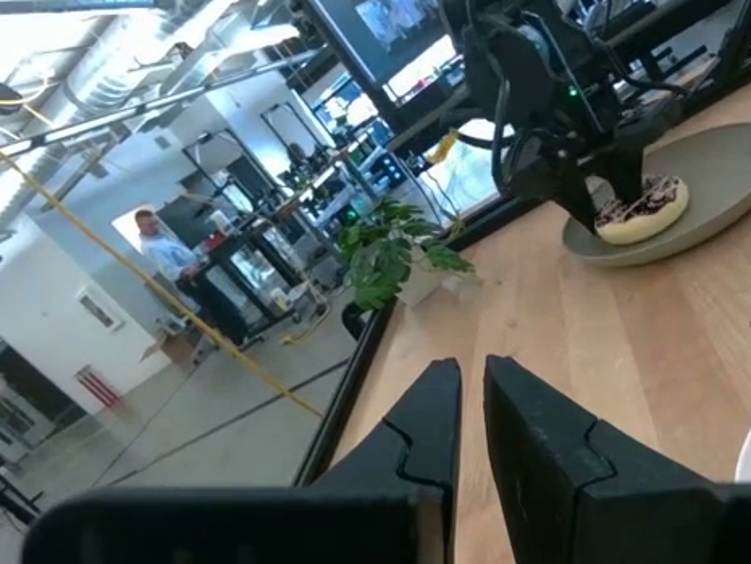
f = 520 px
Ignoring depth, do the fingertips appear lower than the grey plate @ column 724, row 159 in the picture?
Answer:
Yes.
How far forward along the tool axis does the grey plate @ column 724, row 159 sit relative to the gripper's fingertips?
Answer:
367 mm.
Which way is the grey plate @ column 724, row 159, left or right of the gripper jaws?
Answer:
Right.
